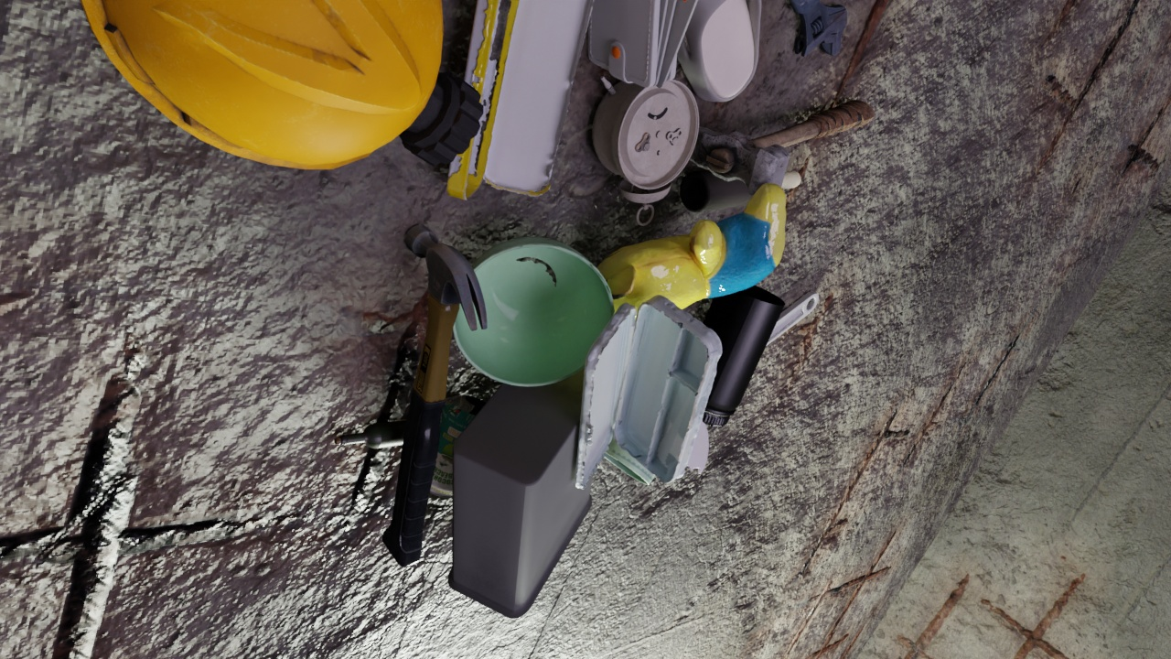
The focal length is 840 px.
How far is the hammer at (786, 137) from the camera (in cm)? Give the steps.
Opposite edges: (695, 166), (872, 106)
True span across the view ~ 21.2 cm
Span in the image = sqrt((872 - 695)**2 + (166 - 106)**2) = 187 px
Distance from the camera = focal length * true span / span in the image = 840 * 21.2 / 187 = 95.2 cm
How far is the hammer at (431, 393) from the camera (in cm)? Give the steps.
Opposite edges: (424, 225), (401, 566)
True span across the view ~ 31.2 cm
Span in the image = sqrt((424 - 401)**2 + (566 - 225)**2) = 342 px
Distance from the camera = focal length * true span / span in the image = 840 * 31.2 / 342 = 76.6 cm
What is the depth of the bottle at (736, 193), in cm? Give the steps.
Opposite edges: (679, 194), (802, 177)
True span across the view ~ 14.5 cm
Span in the image = sqrt((802 - 679)**2 + (194 - 177)**2) = 124 px
Distance from the camera = focal length * true span / span in the image = 840 * 14.5 / 124 = 98.2 cm
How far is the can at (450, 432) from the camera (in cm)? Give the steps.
Opposite edges: (466, 396), (432, 495)
True span across the view ~ 11.0 cm
Span in the image = sqrt((466 - 432)**2 + (495 - 396)**2) = 105 px
Distance from the camera = focal length * true span / span in the image = 840 * 11.0 / 105 = 88.0 cm
